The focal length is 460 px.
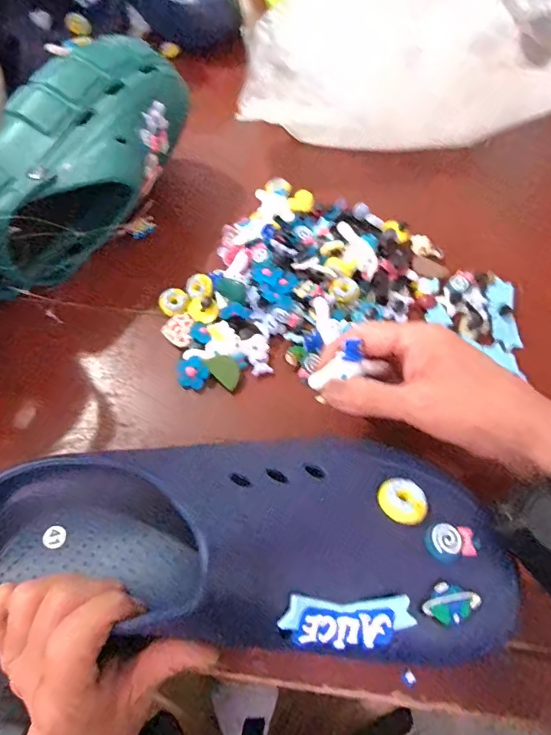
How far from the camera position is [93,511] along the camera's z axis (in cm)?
28.9

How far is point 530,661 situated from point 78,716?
23.3 centimetres

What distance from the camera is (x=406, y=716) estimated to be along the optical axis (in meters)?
0.489

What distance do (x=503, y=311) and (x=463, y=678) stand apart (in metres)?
0.257

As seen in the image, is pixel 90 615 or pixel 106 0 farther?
pixel 106 0

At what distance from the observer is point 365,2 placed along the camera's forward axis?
429 millimetres

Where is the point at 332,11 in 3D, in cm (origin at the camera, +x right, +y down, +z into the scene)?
(5.3, -33.0, 43.3)

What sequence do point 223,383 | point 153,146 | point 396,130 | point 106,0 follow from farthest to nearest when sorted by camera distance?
point 106,0 → point 396,130 → point 153,146 → point 223,383

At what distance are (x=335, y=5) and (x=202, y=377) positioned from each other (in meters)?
0.368

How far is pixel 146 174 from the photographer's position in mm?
411

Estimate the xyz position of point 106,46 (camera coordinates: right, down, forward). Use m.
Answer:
(-0.145, -0.276, 0.400)

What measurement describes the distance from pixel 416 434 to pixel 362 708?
370 millimetres

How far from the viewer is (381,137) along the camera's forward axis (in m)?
0.472

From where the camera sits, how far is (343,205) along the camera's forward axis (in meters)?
0.444

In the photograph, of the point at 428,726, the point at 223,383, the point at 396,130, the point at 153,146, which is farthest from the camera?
the point at 428,726

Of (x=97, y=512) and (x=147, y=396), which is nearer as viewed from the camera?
(x=97, y=512)

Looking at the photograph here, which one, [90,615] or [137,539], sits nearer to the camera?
[90,615]

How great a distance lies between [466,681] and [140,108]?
46.3 cm

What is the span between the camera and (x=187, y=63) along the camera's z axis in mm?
625

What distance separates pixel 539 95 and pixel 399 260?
210 mm

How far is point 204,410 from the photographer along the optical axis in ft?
1.145

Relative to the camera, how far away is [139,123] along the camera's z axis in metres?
0.380

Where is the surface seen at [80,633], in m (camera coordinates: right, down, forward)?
(-0.087, 0.118, 0.206)
